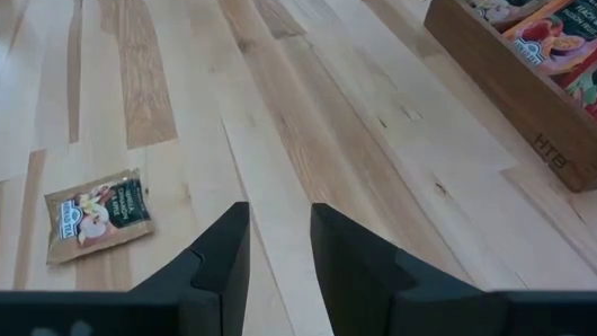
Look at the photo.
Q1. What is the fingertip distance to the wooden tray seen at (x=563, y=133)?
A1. 28.8 cm, roughly.

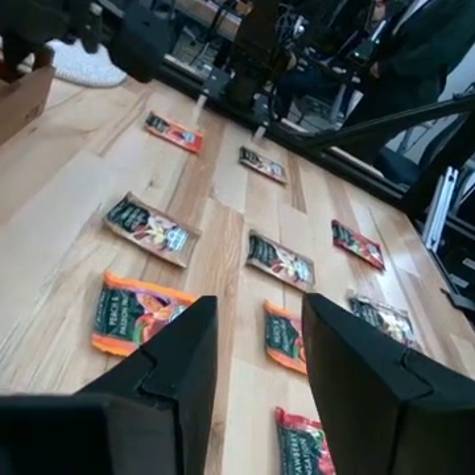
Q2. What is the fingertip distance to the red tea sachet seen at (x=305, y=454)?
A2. 18.6 cm, roughly.

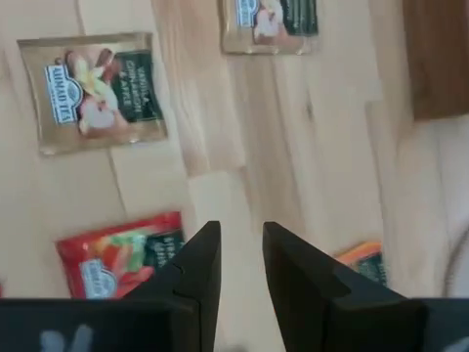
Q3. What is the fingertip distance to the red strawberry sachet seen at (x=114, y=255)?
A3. 11.7 cm, roughly.

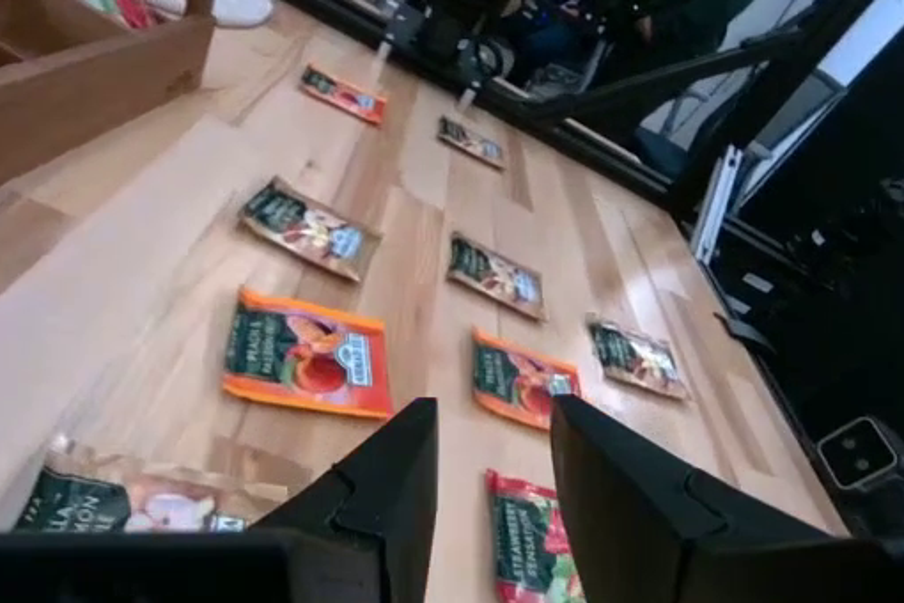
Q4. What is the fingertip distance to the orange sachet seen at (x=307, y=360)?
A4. 16.5 cm, roughly.

